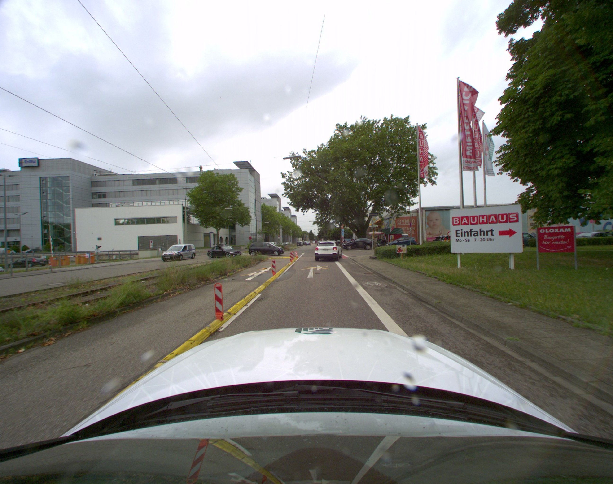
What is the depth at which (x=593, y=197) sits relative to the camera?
618 cm

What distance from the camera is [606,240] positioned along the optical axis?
21.7 metres

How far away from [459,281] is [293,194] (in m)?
32.1

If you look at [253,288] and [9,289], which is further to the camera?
[9,289]

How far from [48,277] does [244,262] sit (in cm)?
1158

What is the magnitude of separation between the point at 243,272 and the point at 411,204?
91.5 feet

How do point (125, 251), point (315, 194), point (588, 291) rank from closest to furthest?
point (588, 291) < point (315, 194) < point (125, 251)

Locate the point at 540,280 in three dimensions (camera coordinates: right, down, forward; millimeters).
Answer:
(6676, 1147, 6654)

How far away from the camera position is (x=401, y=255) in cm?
1438

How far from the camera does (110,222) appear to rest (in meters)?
49.3

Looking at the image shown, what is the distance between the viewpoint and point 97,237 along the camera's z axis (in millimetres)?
49375

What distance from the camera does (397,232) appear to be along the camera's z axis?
39368 millimetres

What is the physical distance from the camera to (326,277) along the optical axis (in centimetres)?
1012

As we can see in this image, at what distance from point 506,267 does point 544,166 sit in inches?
194

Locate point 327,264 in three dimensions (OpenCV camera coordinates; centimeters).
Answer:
(113, 157, 1509)

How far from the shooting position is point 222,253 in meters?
25.1

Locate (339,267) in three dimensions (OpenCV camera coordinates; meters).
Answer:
(1.69, 1.56, 13.42)

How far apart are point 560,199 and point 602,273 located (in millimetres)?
3969

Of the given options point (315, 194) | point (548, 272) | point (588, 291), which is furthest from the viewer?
point (315, 194)

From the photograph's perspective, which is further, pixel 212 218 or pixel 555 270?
pixel 212 218

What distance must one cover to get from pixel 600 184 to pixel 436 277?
17.1ft

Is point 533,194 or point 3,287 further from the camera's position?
point 533,194

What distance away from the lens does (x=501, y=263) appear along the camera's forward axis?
11297 millimetres
